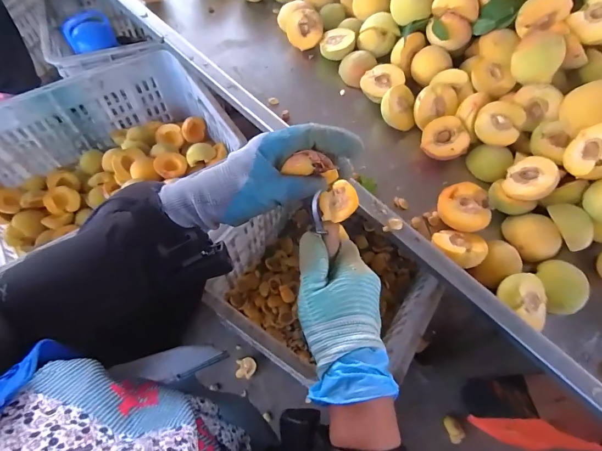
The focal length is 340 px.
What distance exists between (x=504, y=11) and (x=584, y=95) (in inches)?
5.73

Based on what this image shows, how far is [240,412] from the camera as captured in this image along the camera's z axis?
430 millimetres

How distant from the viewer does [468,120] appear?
443mm

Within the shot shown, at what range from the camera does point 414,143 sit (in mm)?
482

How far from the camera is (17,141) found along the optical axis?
0.716 meters

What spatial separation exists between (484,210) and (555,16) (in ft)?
0.853

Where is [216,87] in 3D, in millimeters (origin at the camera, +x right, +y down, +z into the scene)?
(-114, -185, 460)

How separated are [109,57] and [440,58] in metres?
0.664

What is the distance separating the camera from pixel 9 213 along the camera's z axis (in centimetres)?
73.1

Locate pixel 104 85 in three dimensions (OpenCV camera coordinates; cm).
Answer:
(-41.9, -29.8, 73.0)

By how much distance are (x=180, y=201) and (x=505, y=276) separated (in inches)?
13.30

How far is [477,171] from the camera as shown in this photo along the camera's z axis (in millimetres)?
446

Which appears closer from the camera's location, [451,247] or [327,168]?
[327,168]

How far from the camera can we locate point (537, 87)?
421 mm

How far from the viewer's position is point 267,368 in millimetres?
722

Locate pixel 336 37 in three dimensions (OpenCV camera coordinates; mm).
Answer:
(55, -291, 531)

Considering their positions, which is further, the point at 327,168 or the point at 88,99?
the point at 88,99

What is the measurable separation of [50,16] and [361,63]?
0.828 meters

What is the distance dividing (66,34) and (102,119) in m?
0.182

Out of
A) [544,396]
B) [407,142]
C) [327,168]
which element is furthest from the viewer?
[544,396]

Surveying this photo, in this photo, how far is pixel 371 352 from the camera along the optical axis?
10.62 inches

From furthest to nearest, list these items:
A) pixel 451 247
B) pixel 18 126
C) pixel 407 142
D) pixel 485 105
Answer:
pixel 18 126 > pixel 407 142 > pixel 485 105 > pixel 451 247

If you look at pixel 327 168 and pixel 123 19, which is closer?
pixel 327 168
